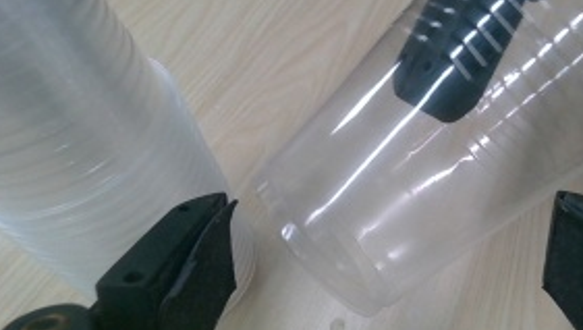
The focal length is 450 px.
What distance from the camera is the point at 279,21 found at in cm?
34.5

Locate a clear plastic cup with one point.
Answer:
[486, 140]

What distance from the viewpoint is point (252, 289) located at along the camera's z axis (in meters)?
0.203

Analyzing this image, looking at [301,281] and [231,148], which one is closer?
[301,281]

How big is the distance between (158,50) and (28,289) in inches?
7.45

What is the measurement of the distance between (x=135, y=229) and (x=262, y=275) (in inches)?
2.98

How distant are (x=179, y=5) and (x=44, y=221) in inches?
11.56

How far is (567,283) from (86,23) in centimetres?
12.9

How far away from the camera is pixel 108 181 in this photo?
0.134m

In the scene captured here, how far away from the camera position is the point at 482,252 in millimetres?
192

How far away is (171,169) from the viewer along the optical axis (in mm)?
149

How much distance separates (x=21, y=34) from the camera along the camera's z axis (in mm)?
110

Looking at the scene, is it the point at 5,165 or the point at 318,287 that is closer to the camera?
the point at 5,165

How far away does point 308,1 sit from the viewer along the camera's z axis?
357 mm

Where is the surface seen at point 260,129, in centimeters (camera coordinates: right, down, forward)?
(-1.7, -2.0, 27.2)

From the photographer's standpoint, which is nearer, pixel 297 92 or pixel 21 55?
pixel 21 55

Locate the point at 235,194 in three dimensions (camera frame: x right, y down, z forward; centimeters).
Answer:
(-2.9, 1.6, 24.3)

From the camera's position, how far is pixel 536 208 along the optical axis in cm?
20.0
